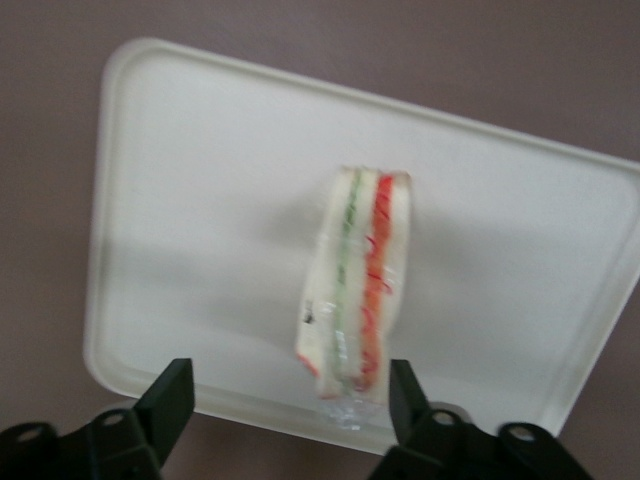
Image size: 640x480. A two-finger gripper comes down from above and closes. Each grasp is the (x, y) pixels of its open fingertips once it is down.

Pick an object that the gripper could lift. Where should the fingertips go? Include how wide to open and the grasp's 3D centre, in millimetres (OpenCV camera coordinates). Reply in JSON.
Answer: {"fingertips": [[289, 281], [409, 297]], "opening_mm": 82, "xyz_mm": [18, 30, 261]}

